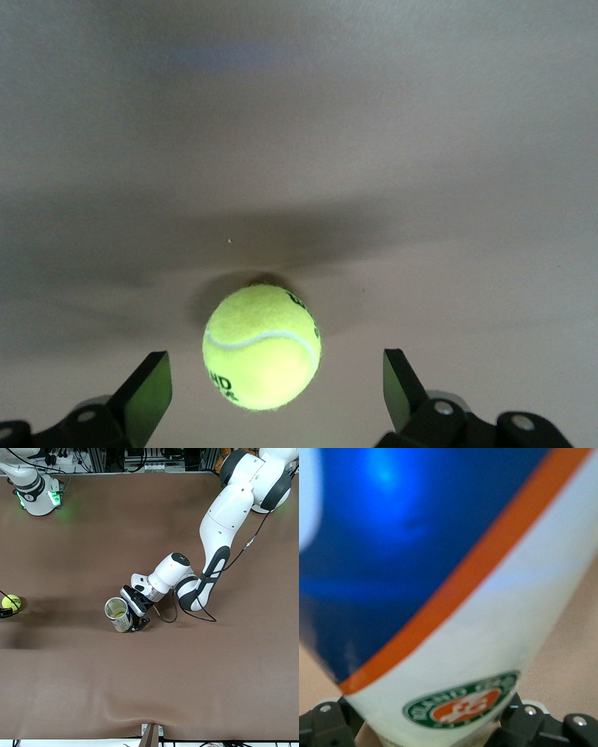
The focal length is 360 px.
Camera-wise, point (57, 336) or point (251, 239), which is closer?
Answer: point (251, 239)
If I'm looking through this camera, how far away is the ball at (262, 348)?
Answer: 180 millimetres
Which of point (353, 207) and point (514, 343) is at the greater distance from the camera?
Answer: point (514, 343)
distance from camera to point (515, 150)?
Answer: 185 millimetres
